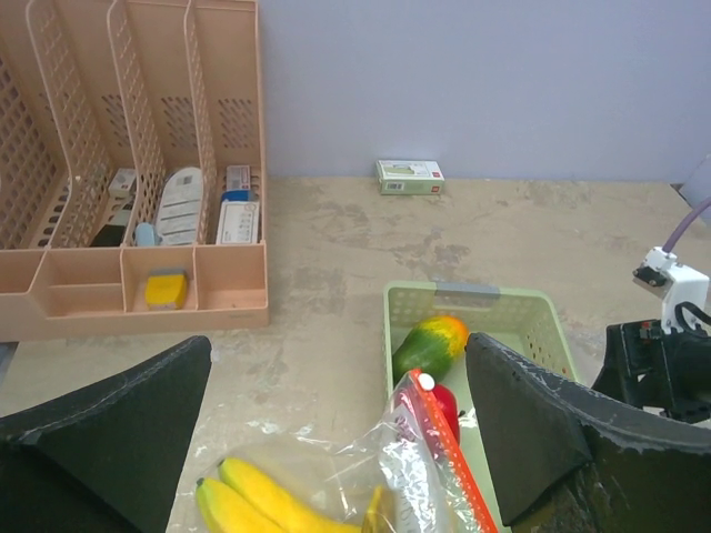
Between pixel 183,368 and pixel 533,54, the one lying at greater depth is pixel 533,54.
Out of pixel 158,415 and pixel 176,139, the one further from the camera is pixel 176,139.
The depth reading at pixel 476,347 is 5.4 inches.
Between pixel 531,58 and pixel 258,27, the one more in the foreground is pixel 258,27.
